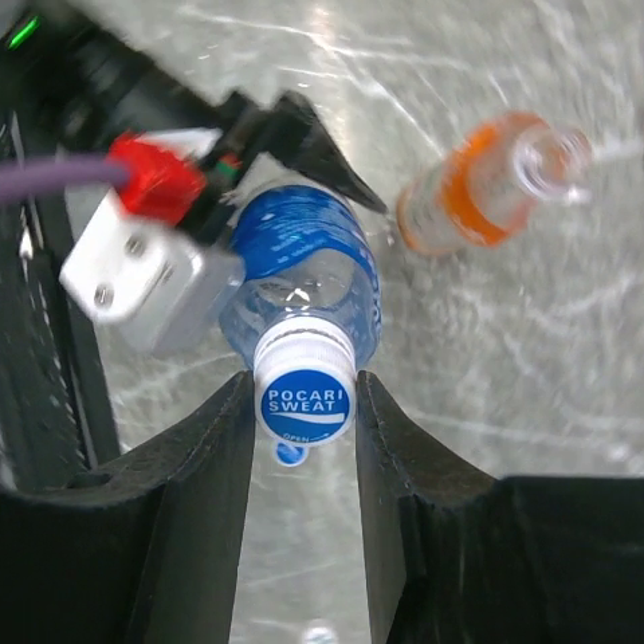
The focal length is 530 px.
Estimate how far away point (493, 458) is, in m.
0.467
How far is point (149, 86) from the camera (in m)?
0.206
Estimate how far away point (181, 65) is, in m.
0.414
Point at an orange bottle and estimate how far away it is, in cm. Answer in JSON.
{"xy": [517, 164], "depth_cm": 23.1}
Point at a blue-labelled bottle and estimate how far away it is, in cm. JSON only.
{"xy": [302, 321], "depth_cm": 15.4}
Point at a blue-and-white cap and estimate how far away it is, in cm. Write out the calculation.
Pixel: (305, 372)
Opposite edges: (305, 317), (305, 446)
Size in pixels = 446 - 317 = 129 px
True size: about 3.6 cm
Distance from the camera = focal length * true size / size in pixels = 530 * 3.6 / 129 = 14.8 cm
